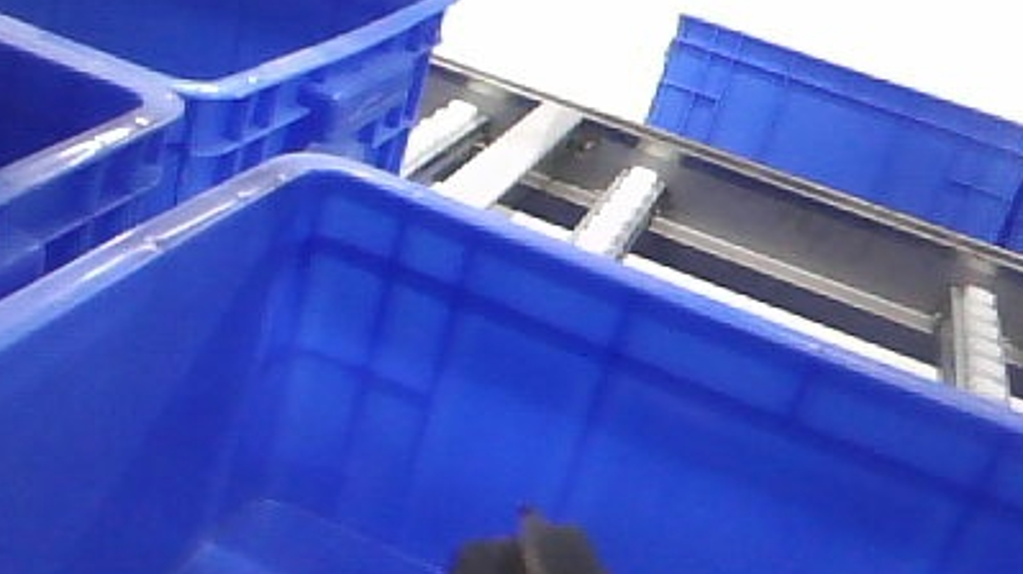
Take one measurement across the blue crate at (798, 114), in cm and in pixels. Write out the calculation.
Physical span ~ 42.0 cm
Edge pixels: (666, 70), (1016, 187)
Apparent span = sqrt((1016 - 666)**2 + (187 - 70)**2) = 369 px
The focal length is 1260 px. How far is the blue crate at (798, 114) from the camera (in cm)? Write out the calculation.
Depth = focal length * physical span / apparent span = 1260 * 42.0 / 369 = 143.4 cm
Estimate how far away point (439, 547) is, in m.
0.53
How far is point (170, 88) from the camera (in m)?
0.50
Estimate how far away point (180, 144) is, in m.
0.52
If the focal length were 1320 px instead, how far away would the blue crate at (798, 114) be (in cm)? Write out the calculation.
Depth = focal length * physical span / apparent span = 1320 * 42.0 / 369 = 150.2 cm
